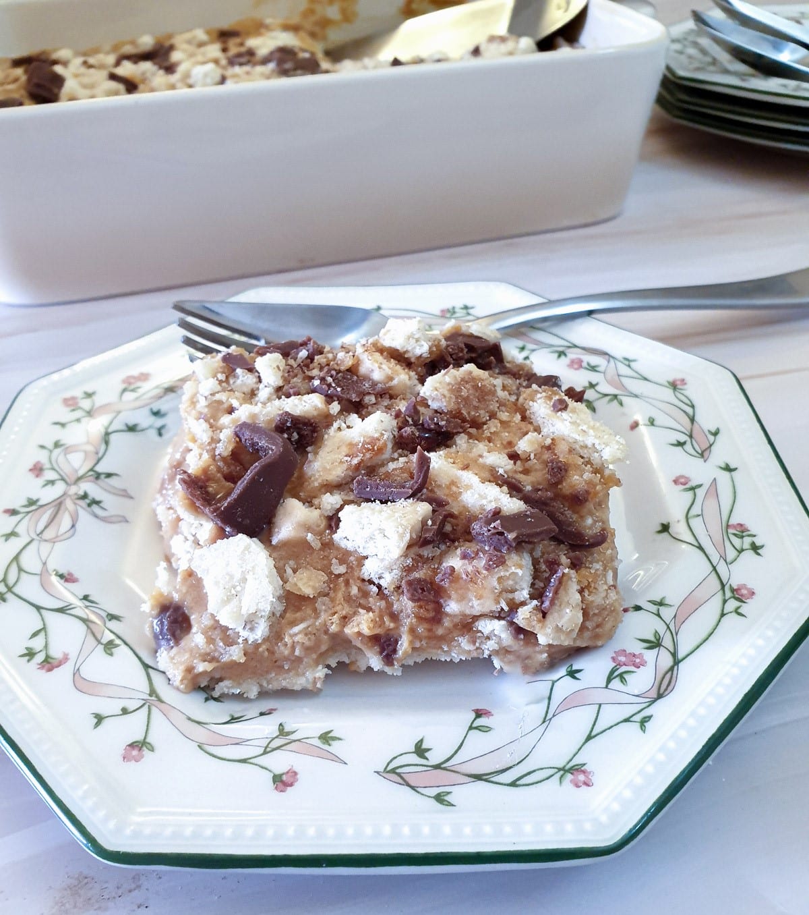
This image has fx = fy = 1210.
the chocolate chunk near [251, 486] depth (from camera) = 25 centimeters.
